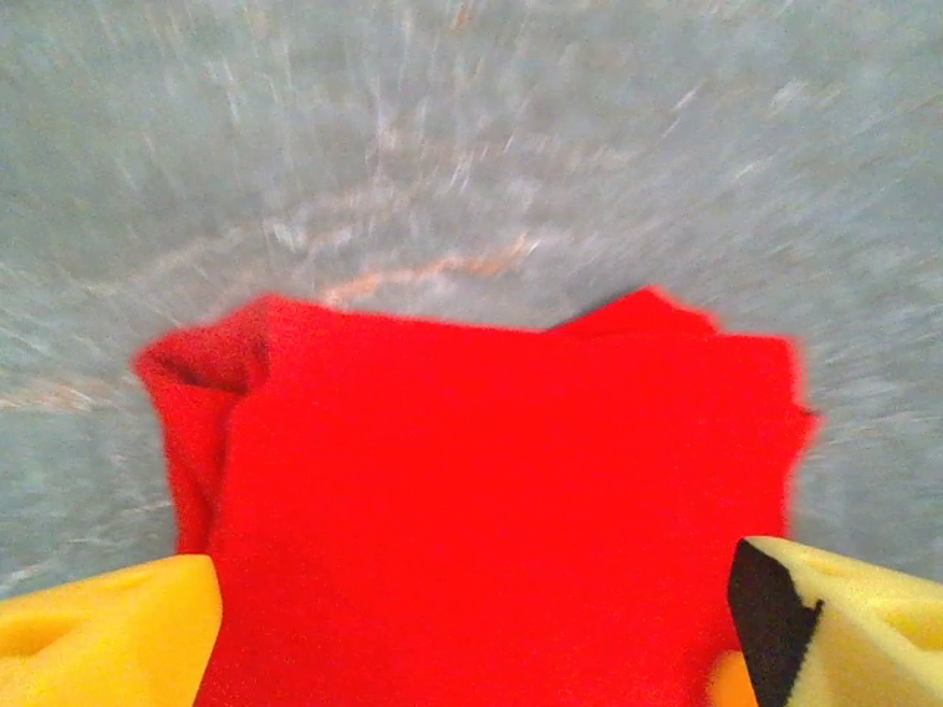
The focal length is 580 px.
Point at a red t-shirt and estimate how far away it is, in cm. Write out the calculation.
Position in the image: (486, 501)
Opposite edges: (173, 497), (789, 497)
Size in the image = 789 − 173 = 616 px
True size ≈ 21.8 cm
Depth = focal length × true size ÷ size in the image = 580 × 21.8 ÷ 616 = 20.5 cm
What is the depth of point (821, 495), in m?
0.243
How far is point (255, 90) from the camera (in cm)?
18.4
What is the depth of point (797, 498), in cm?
24.0
